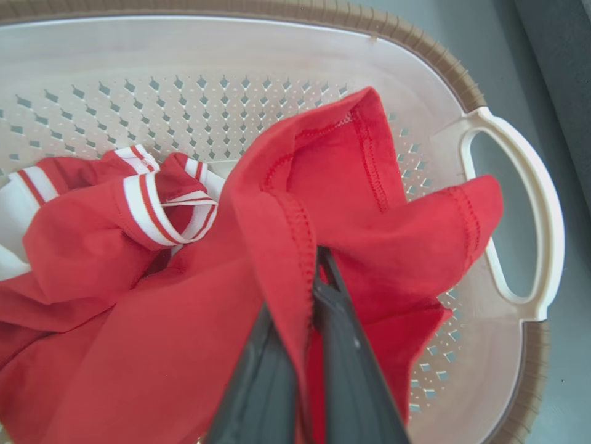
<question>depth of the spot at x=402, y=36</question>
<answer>Roughly 156 mm.</answer>
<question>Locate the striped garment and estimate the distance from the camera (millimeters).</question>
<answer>x=157, y=210, 178 mm</answer>
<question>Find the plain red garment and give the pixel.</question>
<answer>x=342, y=185</answer>
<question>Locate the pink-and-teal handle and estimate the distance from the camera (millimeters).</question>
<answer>I'd need a view that shows the pink-and-teal handle, and this one doesn't.</answer>
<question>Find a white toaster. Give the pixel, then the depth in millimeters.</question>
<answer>I can't answer that: there isn't a white toaster in the photo.</answer>
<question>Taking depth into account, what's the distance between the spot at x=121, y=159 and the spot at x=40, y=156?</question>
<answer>Roughly 44 mm.</answer>
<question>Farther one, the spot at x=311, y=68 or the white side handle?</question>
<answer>The spot at x=311, y=68.</answer>
